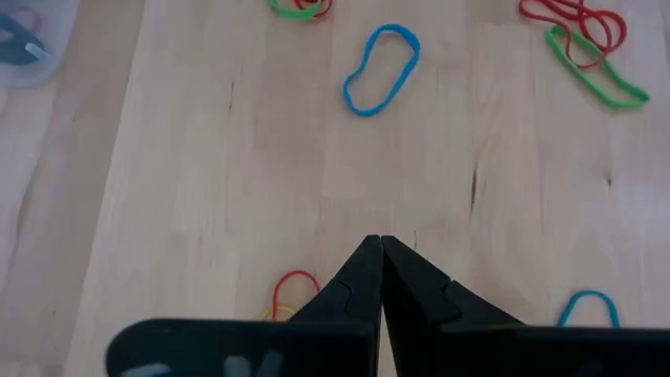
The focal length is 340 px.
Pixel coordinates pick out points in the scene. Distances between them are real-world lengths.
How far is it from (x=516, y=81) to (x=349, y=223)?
0.498ft

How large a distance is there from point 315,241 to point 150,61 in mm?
172

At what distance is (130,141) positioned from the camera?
0.731 feet

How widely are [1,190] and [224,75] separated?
0.160 meters

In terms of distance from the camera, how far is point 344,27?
0.241m

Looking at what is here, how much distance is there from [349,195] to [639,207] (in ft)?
0.601

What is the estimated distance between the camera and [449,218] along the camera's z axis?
210 millimetres

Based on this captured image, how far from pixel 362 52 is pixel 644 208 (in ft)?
0.681

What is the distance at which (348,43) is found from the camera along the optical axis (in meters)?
0.238

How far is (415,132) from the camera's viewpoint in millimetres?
223

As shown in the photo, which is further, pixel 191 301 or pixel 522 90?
pixel 522 90

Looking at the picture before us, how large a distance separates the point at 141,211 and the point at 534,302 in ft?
0.809

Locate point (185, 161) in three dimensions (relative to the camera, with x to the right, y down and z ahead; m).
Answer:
(-0.099, -0.020, 0.220)

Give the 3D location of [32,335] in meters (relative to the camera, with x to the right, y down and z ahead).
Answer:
(-0.179, 0.084, 0.197)

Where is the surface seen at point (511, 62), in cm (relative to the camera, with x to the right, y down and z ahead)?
(12.1, -9.1, 23.4)

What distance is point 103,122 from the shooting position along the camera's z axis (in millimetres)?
226

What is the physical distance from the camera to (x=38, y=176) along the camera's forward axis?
0.218 m

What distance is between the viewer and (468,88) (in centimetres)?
23.0

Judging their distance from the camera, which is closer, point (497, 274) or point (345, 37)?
point (497, 274)

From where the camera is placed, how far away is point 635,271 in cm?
20.3
